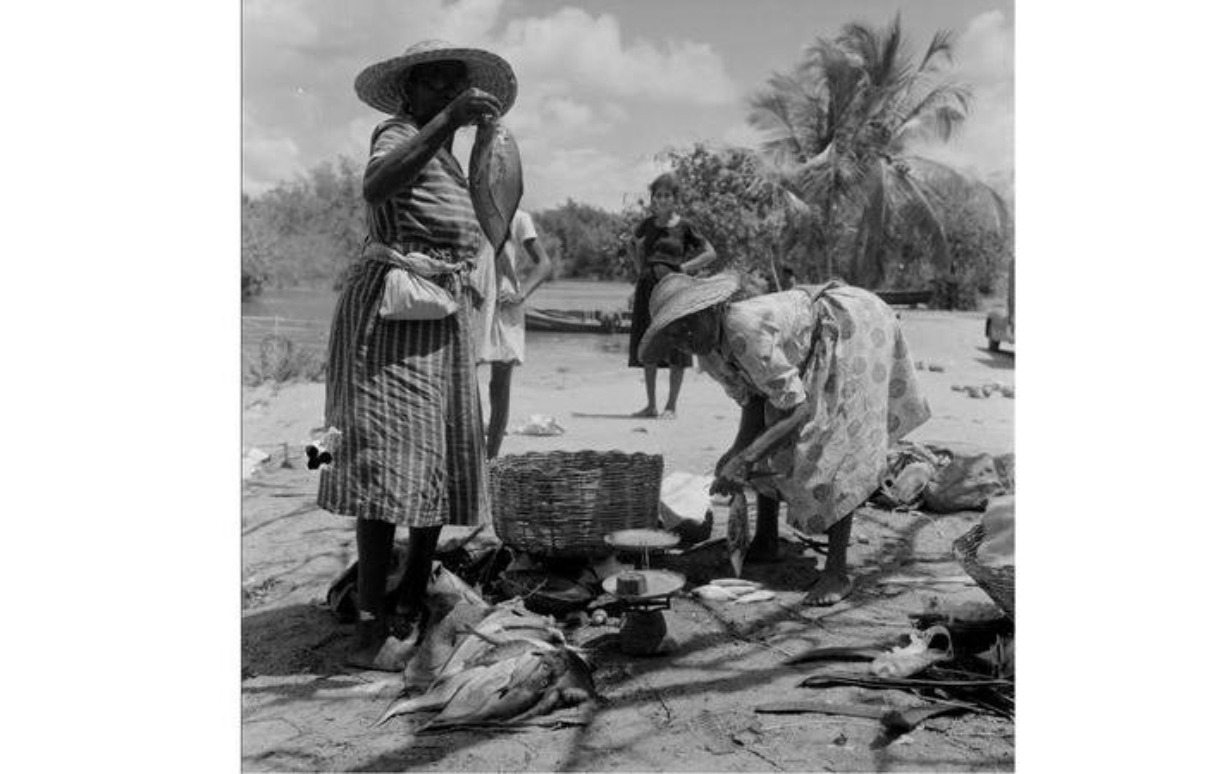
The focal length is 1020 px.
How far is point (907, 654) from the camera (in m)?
2.898
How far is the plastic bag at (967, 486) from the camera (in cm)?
478.1
